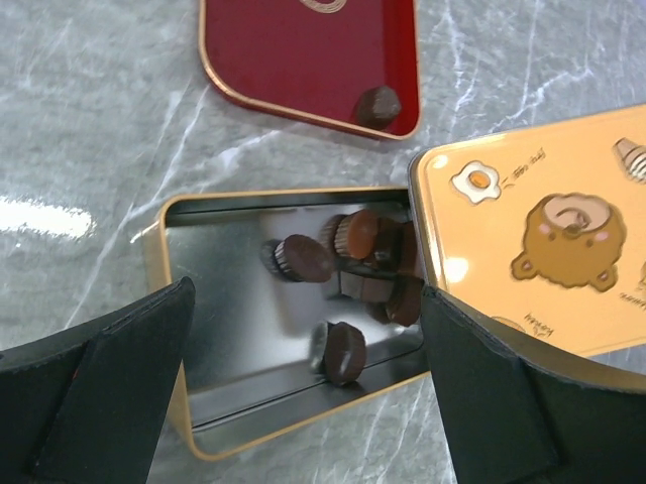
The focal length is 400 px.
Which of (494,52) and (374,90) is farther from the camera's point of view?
(494,52)

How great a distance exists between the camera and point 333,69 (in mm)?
282

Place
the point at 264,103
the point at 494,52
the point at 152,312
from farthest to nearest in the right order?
the point at 494,52, the point at 264,103, the point at 152,312

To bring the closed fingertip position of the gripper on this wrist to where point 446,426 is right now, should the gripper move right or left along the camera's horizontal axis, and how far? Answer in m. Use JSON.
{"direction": "right", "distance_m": 0.043}

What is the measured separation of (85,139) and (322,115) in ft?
0.478

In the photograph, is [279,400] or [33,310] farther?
[279,400]

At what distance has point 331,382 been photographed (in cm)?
24.4

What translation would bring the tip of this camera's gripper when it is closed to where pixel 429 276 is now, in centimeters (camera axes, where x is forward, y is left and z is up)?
(3.9, -5.7, 0.2)

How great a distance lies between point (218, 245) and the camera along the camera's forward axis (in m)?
0.225

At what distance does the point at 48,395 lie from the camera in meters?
0.072

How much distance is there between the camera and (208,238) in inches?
8.76

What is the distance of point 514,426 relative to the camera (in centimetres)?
7.6

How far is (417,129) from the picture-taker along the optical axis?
11.57 inches

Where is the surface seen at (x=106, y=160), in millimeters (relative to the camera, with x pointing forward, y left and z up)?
(200, 110, 43)

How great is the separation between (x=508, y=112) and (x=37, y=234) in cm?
41.0

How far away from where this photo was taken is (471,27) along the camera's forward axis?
0.382 meters

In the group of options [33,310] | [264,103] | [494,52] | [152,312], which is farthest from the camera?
[494,52]

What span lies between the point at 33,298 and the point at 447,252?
0.191m

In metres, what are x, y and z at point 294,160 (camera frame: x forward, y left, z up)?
(0.260, 0.018, 0.055)

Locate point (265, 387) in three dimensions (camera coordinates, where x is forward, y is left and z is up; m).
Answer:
(0.231, 0.033, -0.084)

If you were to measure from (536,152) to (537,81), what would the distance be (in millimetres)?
325

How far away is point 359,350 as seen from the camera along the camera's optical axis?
242mm

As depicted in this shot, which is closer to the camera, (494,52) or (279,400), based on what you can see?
(279,400)

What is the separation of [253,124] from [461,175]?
133 mm

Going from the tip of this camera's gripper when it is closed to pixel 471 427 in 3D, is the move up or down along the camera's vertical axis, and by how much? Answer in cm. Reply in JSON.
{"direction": "down", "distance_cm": 2.7}

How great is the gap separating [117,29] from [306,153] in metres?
0.126

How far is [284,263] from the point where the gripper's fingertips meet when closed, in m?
0.082
